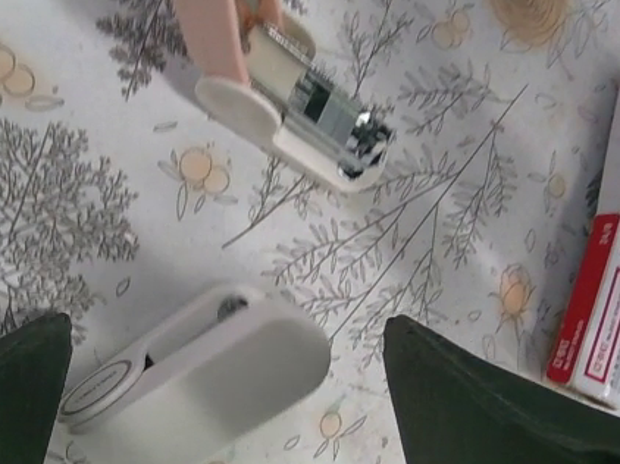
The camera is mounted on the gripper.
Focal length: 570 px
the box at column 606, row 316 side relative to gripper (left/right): right
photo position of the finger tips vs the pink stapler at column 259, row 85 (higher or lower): lower
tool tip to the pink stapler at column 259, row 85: 65 mm
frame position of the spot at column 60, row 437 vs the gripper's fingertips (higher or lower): lower
